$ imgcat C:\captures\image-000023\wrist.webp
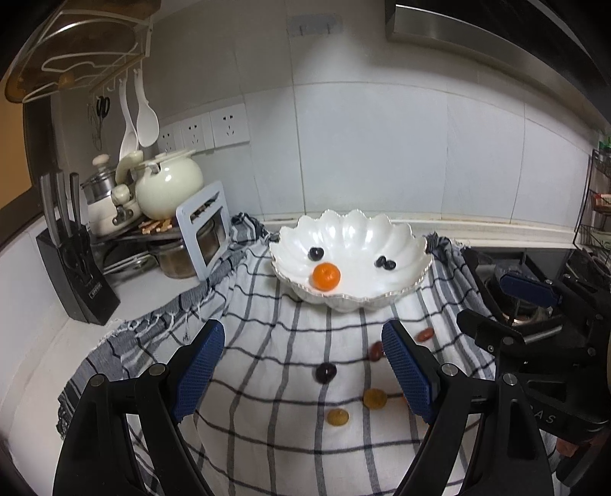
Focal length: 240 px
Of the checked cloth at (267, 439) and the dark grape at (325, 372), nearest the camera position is the checked cloth.
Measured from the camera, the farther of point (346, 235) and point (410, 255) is point (346, 235).
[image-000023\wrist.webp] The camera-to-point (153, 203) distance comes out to 38.4 centimetres.
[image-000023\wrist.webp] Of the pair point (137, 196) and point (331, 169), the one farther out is point (331, 169).
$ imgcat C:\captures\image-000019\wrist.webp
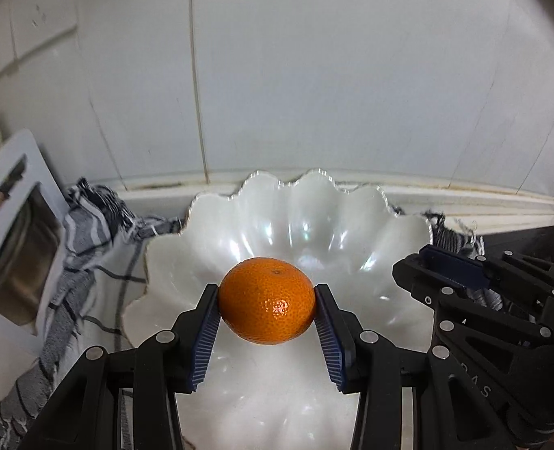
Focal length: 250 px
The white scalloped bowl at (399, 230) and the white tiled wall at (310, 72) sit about 17.8 centimetres from each other.
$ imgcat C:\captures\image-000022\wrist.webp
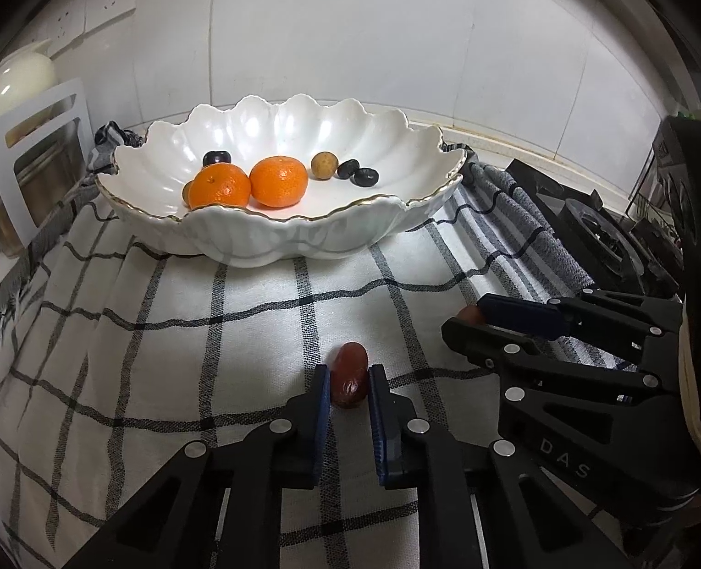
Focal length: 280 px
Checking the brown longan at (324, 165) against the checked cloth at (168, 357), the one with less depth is the checked cloth.
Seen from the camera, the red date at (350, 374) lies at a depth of 11.8 centimetres.
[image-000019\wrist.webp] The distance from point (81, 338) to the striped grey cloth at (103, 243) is 10.7 centimetres.
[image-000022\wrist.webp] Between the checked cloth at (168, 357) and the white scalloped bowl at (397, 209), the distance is 13.6 centimetres.
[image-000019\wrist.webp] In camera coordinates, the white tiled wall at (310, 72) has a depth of 18.8 centimetres.
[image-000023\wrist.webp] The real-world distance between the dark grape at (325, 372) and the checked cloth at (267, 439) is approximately 10.6 centimetres.
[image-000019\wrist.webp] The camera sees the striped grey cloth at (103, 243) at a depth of 22.3 centimetres.
